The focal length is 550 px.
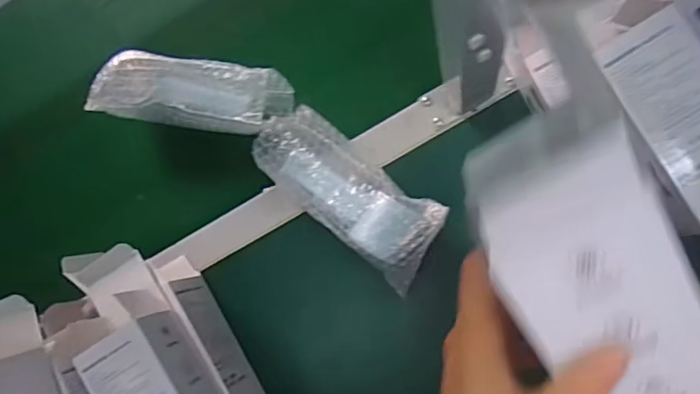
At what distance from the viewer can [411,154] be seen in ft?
1.90

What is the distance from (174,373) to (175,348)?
0.100 ft

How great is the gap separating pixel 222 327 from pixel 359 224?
8.04 inches

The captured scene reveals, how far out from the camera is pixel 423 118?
577mm

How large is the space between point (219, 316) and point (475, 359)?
0.40 m

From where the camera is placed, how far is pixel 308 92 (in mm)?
711

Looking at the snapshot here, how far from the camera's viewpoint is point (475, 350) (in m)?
0.27

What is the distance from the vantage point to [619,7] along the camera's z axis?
1.482ft

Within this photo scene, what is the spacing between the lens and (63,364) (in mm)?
498

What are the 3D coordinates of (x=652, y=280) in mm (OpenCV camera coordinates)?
(128, 35, 221)

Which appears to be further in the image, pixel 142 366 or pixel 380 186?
pixel 380 186

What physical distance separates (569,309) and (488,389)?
2.79 inches

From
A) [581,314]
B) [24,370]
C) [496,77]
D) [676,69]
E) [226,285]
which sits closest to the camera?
[581,314]

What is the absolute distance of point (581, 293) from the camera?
22.2cm

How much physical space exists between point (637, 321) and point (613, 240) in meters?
0.04

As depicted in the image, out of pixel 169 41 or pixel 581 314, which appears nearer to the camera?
pixel 581 314

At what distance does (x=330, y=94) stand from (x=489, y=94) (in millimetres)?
221

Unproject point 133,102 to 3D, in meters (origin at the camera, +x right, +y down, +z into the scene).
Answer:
(-0.223, -0.096, 0.587)

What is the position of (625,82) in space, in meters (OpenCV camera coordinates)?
(0.206, -0.085, 0.400)

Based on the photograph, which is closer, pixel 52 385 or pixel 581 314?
pixel 581 314

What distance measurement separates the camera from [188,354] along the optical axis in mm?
522

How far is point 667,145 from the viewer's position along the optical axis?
39.5 cm

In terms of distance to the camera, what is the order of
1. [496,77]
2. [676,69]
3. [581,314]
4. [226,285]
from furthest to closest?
[226,285] → [496,77] → [676,69] → [581,314]
